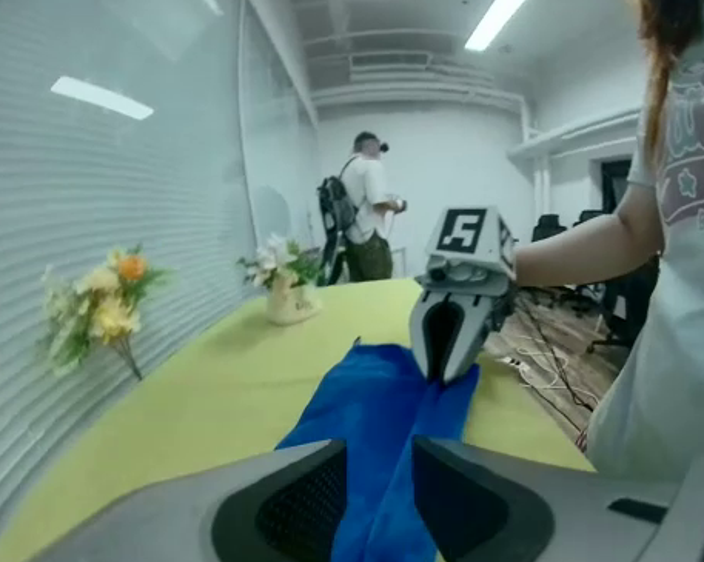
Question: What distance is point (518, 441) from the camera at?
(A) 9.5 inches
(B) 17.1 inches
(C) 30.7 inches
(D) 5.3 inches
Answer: (D) 5.3 inches

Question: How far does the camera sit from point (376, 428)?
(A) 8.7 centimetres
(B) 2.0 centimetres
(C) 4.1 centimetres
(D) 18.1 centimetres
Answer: (D) 18.1 centimetres

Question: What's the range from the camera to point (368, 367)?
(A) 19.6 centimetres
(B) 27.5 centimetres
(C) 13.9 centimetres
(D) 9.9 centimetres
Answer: (B) 27.5 centimetres

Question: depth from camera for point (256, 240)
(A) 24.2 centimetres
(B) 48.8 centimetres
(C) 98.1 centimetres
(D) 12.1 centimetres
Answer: (C) 98.1 centimetres

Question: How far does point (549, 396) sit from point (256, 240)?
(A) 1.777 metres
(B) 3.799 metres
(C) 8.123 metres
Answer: (A) 1.777 metres

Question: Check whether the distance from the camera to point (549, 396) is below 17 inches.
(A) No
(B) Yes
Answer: (A) No

